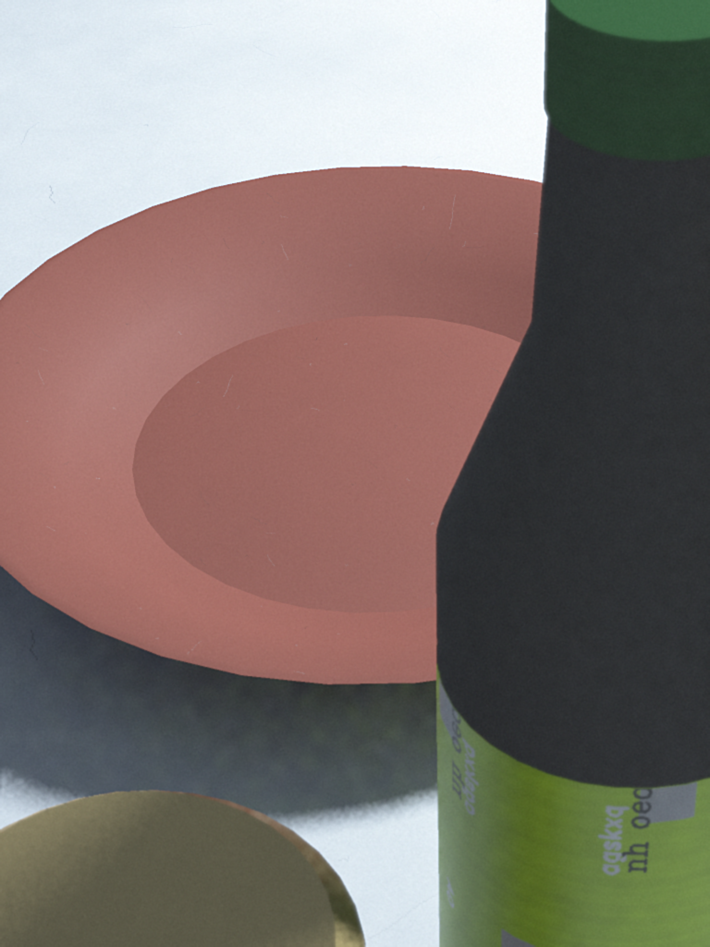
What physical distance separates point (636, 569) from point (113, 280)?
13.15 inches

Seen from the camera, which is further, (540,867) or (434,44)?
(434,44)

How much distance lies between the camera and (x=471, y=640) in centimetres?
34.1

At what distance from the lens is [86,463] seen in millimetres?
584

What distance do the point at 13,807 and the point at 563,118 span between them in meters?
0.257

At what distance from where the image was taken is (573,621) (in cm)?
32.7

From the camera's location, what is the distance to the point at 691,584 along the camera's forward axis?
32.4 cm

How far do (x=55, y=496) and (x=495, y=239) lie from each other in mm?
158

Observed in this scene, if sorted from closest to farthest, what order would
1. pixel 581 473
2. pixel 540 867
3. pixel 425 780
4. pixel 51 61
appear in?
pixel 581 473
pixel 540 867
pixel 425 780
pixel 51 61

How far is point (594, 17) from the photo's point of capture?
287 mm

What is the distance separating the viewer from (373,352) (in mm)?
626

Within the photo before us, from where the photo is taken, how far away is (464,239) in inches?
25.57

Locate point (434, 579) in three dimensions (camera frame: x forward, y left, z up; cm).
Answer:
(55.0, -1.9, -2.6)

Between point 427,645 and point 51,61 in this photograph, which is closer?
point 427,645

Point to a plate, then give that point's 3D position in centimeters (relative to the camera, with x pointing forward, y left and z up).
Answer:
(263, 413), at (60.5, 2.4, 1.6)

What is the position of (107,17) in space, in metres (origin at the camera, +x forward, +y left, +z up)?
(0.799, 0.087, 0.160)

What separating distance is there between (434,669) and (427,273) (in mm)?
181

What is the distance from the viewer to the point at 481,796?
0.359 m
